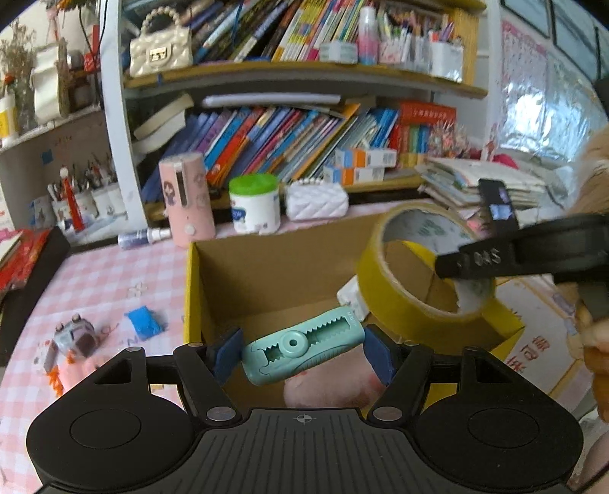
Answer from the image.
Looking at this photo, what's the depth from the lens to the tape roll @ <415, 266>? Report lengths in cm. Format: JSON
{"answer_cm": 29.6}

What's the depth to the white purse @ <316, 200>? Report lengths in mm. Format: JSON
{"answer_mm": 541}

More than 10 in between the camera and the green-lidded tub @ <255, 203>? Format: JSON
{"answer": true}

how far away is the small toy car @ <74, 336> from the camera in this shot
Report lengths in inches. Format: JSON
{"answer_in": 10.1}

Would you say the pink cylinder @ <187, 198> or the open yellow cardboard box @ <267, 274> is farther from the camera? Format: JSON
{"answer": "pink cylinder"}

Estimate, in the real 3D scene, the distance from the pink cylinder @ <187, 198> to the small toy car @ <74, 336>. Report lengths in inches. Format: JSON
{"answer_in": 11.2}

